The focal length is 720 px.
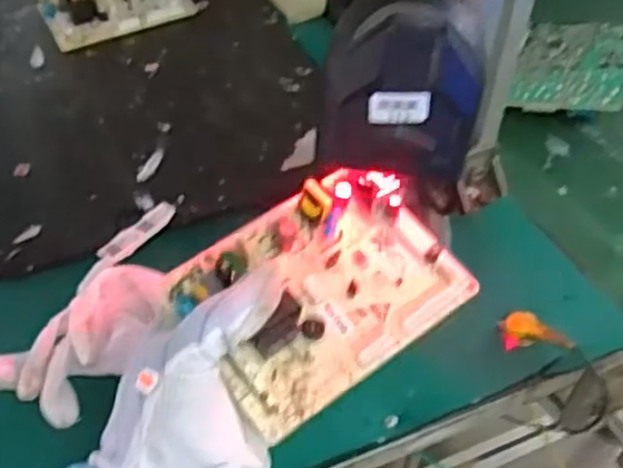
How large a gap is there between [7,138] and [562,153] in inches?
17.52

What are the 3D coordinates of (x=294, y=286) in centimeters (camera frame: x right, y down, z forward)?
(-0.9, 2.7, 37.0)

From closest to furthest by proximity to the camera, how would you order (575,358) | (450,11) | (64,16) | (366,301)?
(450,11) < (366,301) < (575,358) < (64,16)

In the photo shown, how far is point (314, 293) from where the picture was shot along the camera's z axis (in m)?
0.370

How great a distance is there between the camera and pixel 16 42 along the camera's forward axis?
27.41 inches

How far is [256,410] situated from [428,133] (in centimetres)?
15.1

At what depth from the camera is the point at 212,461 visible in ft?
0.996

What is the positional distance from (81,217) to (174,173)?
3.06 inches

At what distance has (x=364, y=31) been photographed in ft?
1.038

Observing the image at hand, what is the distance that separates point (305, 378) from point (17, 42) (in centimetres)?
51.8

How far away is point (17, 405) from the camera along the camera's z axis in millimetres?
407

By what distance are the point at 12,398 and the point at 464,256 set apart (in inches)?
12.23

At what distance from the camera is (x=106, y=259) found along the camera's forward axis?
1.561ft

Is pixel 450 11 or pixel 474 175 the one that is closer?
pixel 450 11

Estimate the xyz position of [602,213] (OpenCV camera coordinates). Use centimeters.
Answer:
(20.7, -1.4, 53.7)

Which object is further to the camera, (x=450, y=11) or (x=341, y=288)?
(x=341, y=288)

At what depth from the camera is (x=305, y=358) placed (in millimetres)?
353

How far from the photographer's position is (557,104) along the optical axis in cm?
59.2

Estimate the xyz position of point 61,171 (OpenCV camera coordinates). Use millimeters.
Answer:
(-193, -49, 546)

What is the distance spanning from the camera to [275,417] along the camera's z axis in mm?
335

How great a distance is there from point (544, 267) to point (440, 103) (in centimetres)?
20.8

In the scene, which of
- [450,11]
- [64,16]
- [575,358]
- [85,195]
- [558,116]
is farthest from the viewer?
[64,16]

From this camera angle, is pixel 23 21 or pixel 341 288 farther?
pixel 23 21
